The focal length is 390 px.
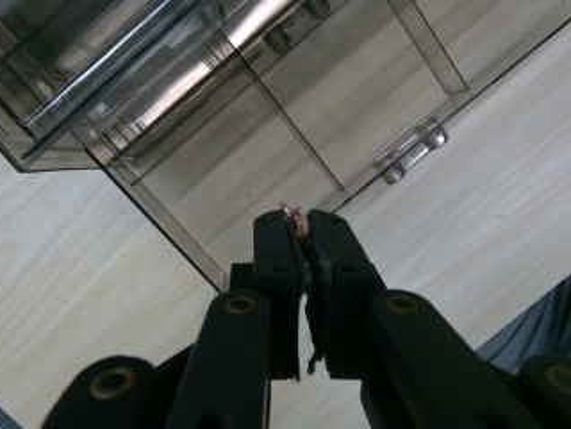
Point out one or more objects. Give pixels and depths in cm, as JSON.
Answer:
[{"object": "small metal drawer handle", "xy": [413, 151], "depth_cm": 18.3}]

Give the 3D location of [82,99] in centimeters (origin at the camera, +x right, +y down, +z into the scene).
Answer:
(-6.0, -3.4, 11.0)

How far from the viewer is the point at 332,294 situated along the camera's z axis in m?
0.08

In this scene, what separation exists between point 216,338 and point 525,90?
9.65 inches

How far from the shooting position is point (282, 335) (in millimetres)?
79

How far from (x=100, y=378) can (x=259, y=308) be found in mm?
28

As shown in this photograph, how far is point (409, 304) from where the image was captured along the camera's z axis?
0.239 feet

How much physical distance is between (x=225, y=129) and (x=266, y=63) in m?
0.04

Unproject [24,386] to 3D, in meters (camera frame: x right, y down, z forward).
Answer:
(-0.157, 0.104, 0.222)

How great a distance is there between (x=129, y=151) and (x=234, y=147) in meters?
0.06

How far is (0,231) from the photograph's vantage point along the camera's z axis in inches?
8.27

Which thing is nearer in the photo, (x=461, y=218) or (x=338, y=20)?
(x=338, y=20)

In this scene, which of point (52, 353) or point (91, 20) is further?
point (52, 353)

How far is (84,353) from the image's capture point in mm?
223

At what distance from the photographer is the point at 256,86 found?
0.21 m

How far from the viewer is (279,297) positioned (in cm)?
7.9

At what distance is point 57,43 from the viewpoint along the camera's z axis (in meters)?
0.20

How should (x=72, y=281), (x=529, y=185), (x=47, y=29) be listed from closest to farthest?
1. (x=47, y=29)
2. (x=72, y=281)
3. (x=529, y=185)
